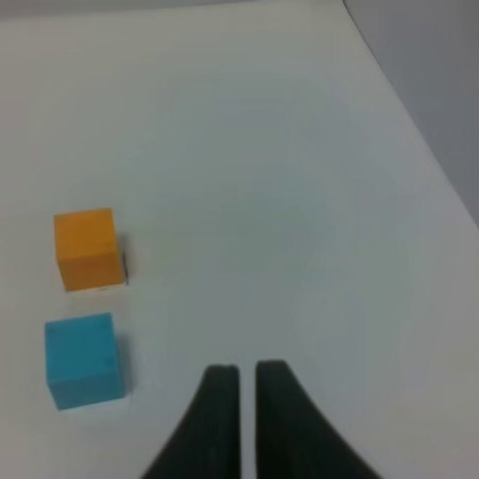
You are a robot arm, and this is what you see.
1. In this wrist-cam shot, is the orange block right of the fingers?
No
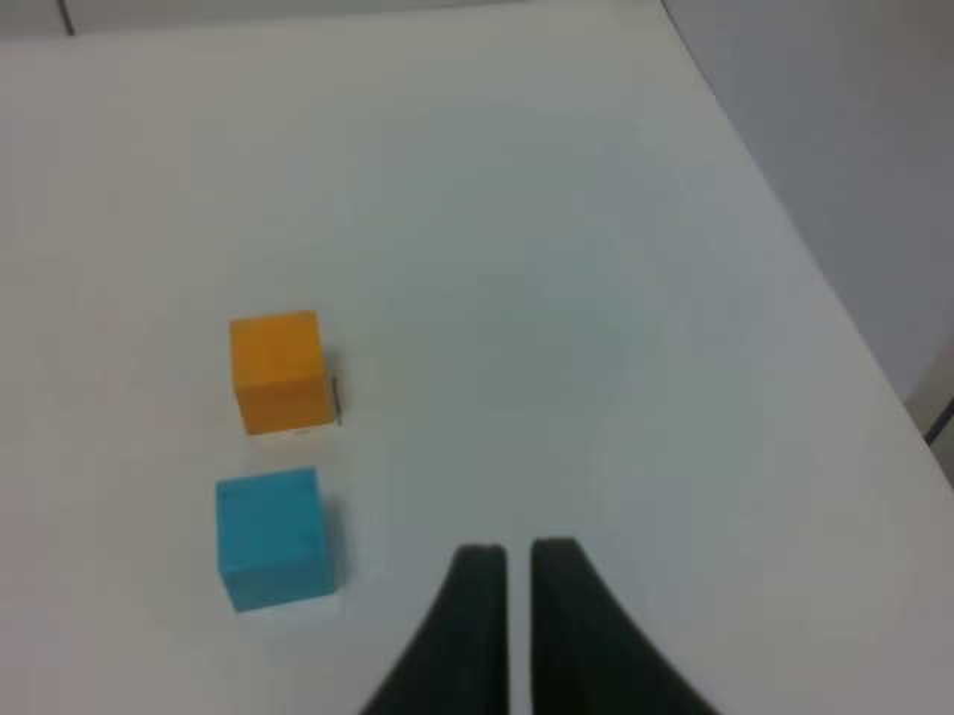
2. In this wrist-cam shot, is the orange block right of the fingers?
No
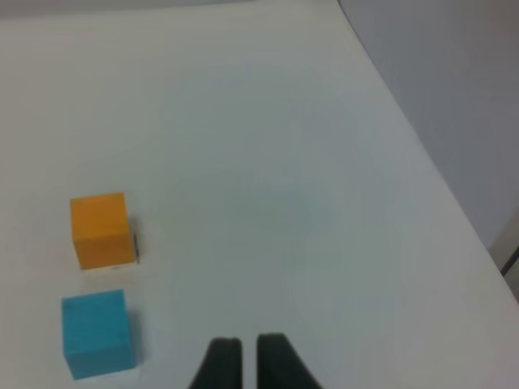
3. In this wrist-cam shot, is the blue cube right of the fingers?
No
